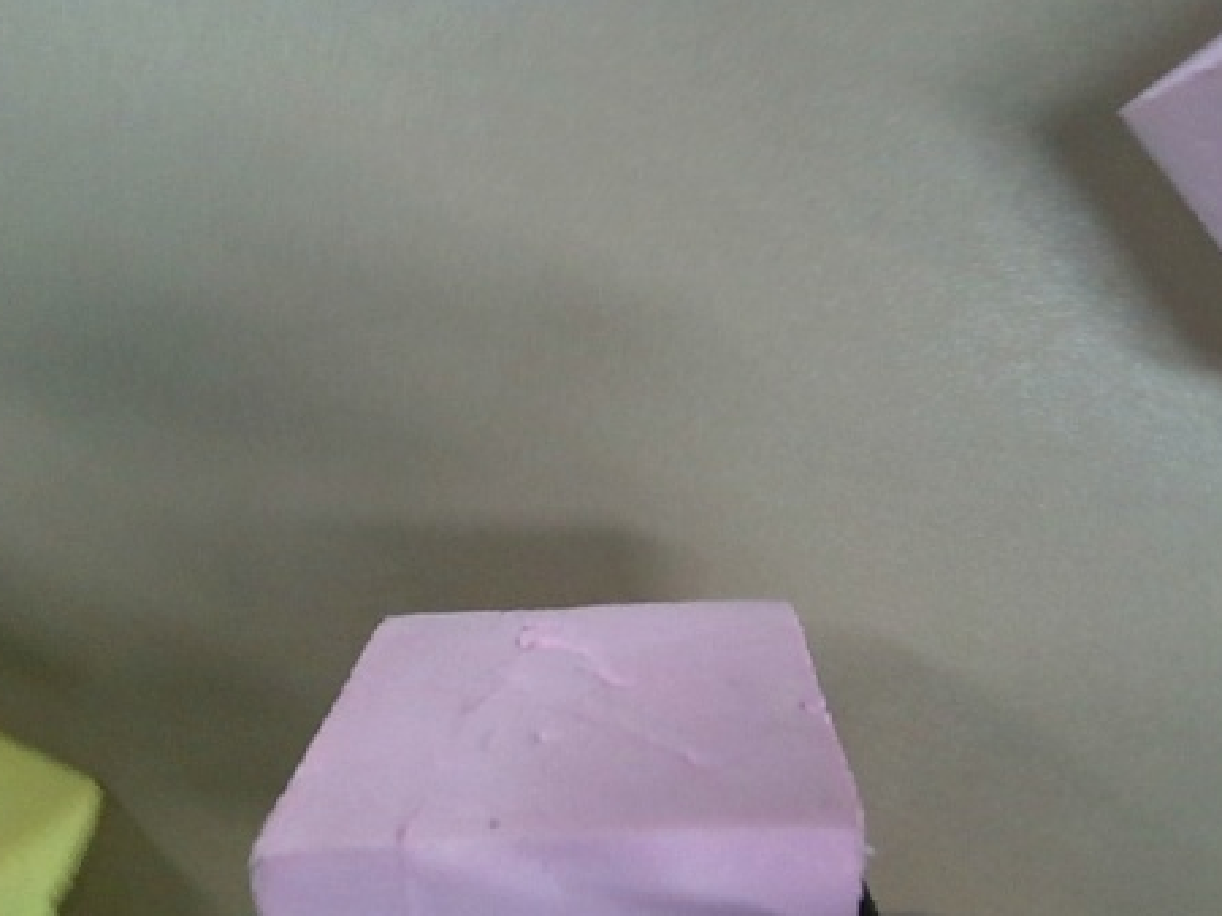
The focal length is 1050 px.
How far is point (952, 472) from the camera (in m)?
0.200
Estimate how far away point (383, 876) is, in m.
0.108
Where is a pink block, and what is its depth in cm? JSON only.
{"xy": [559, 860], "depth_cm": 10.8}
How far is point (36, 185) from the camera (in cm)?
20.8
